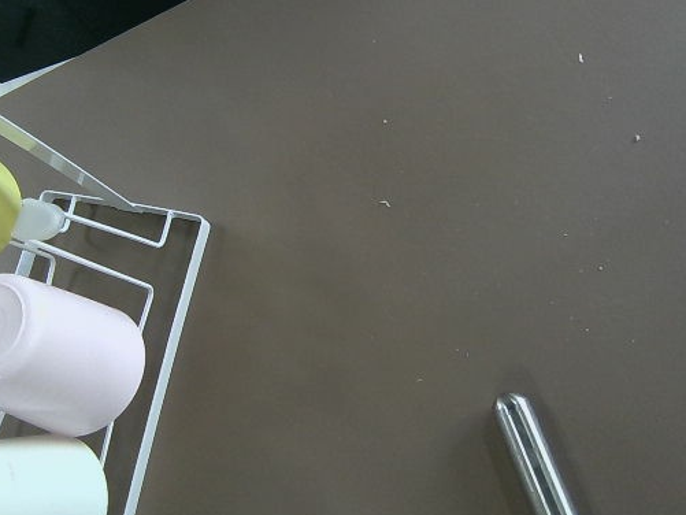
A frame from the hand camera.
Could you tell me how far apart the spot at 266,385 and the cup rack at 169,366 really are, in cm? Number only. 7.0
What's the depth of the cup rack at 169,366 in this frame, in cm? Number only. 43.9
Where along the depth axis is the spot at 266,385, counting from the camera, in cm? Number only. 42.9
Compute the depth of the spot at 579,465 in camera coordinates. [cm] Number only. 39.1
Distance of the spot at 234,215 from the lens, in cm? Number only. 46.2
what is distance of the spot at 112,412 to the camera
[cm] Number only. 34.2
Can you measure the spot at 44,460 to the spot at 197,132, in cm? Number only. 26.0
